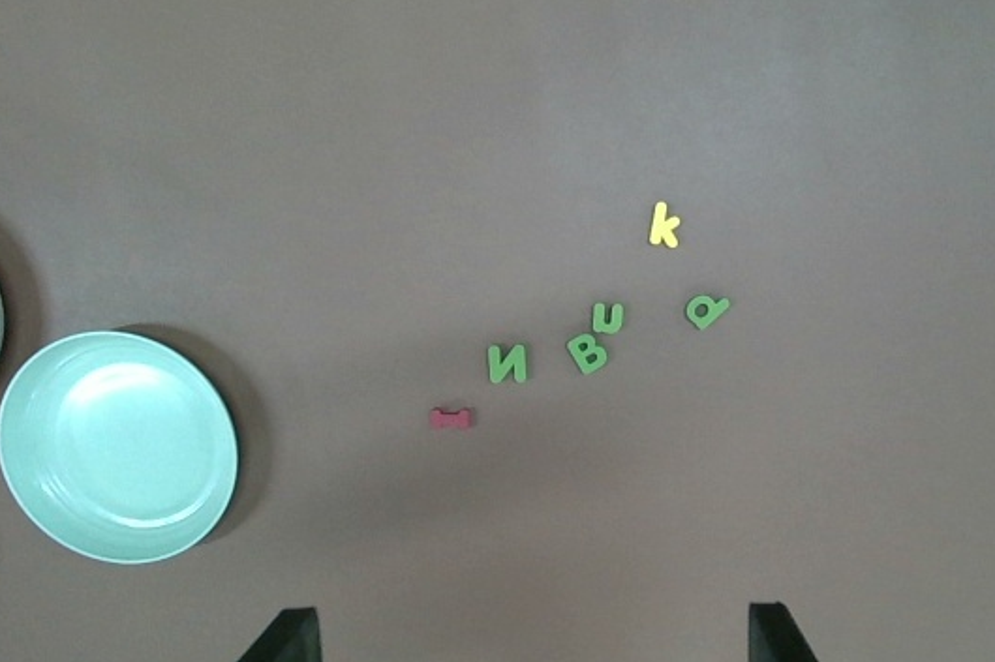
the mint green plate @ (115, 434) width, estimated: 20 cm.
